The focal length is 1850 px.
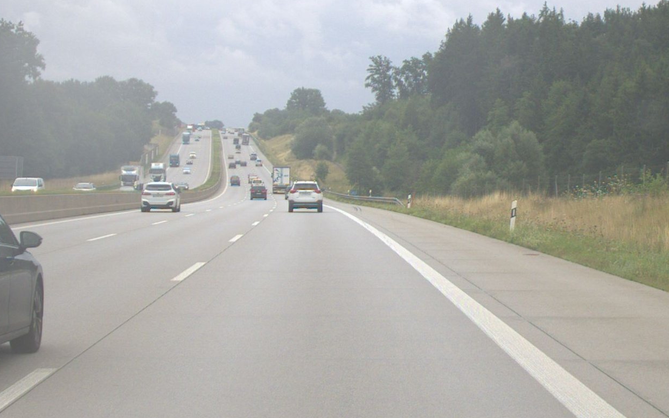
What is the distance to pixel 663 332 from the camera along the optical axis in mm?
18555

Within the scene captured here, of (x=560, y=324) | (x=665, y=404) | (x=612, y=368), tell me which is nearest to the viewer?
(x=665, y=404)

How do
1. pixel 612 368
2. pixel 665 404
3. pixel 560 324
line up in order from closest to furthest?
pixel 665 404, pixel 612 368, pixel 560 324

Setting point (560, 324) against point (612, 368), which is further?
point (560, 324)

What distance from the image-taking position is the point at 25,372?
14.3 m

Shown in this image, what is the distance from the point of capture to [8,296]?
13.8 m

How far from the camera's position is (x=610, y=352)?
639 inches

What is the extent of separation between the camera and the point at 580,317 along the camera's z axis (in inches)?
796

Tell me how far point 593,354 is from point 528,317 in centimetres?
400

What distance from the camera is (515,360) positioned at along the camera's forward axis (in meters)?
15.5

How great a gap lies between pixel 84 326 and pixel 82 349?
242cm

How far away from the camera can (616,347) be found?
16.9 metres

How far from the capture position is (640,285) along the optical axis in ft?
86.6

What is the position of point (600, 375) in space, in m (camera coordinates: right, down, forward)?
(2.08, 1.29, 14.42)

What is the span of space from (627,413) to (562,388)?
1436 mm

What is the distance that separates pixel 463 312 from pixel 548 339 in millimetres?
3578

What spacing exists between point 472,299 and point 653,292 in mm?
2965

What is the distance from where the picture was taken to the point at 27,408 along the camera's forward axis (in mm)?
12067

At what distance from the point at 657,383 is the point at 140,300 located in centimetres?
989

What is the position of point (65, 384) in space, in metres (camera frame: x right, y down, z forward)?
(-1.96, 1.27, 13.49)

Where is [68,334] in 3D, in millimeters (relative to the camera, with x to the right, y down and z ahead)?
(-2579, 1205, 17903)
